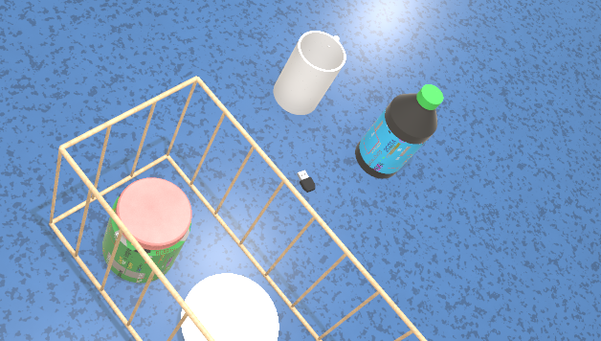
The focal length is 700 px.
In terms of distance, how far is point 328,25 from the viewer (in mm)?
1091

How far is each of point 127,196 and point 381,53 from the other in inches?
21.16

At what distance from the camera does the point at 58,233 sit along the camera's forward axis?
2.532ft

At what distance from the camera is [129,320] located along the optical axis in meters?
0.734

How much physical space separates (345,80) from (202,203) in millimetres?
316

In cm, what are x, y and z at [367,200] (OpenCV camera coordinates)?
(9.1, 4.1, 95.1)

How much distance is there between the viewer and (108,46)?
0.926 metres

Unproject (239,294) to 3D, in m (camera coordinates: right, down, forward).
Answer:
(-0.070, 0.143, 0.809)

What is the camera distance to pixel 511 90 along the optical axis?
3.821 ft

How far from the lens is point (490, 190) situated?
1.039 metres

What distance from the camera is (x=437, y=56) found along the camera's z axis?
1143 mm

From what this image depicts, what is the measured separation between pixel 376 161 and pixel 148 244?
36.7cm

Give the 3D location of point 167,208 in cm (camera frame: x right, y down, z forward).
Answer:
(-13.8, 3.9, 72.3)

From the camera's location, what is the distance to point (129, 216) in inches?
27.69

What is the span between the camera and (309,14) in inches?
42.84
